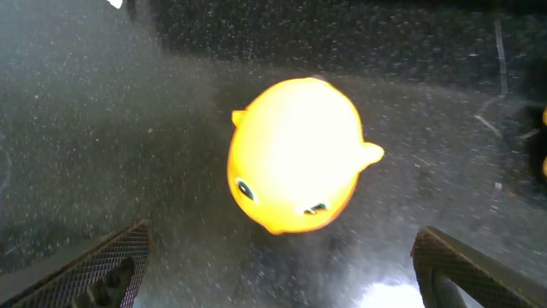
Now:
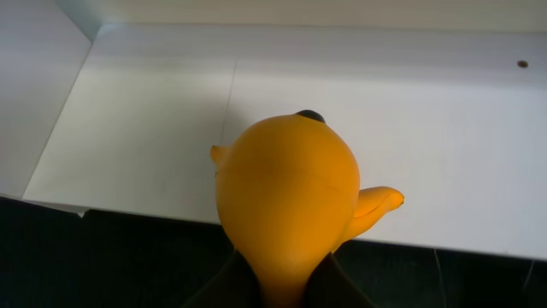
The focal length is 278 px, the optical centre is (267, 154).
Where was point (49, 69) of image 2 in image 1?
out of view
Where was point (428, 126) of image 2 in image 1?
out of view
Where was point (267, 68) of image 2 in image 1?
out of view
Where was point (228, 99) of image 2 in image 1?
out of view
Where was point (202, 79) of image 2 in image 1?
out of view
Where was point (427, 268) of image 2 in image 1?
[490, 55]
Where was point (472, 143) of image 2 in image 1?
out of view
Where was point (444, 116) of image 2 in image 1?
out of view
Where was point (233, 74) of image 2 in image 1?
out of view
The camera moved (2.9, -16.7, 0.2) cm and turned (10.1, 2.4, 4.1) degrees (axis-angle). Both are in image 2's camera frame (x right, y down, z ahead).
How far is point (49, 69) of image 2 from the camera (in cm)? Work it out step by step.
Match in image 1: out of view, so can't triangulate
Estimated depth ~ 25.5 cm
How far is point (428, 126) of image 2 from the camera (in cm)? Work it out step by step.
Match in image 1: out of view, so can't triangulate
Estimated depth ~ 22.4 cm
